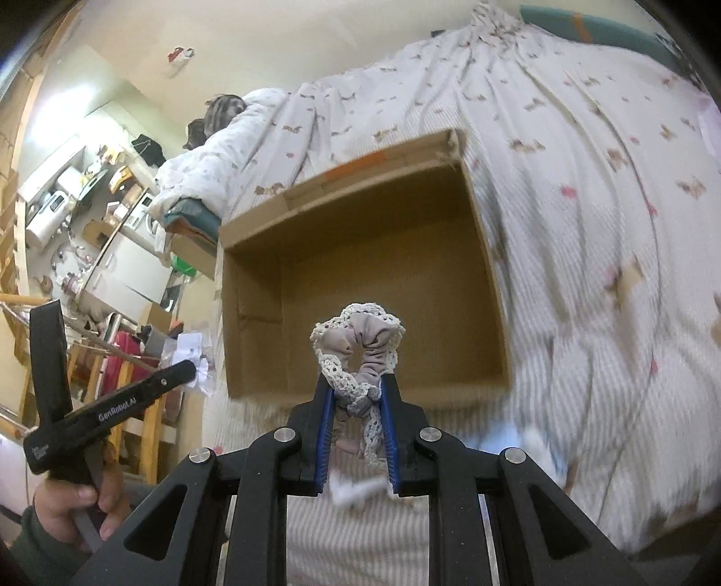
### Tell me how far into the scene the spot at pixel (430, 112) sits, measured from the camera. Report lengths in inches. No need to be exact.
around 20 inches

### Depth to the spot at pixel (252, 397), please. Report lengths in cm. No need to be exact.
around 28 centimeters

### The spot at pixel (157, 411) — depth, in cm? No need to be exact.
around 120 centimeters

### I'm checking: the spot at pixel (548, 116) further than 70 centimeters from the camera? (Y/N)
N

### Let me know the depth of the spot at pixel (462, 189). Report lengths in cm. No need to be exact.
around 23 centimeters

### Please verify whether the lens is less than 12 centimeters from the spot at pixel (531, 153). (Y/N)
N

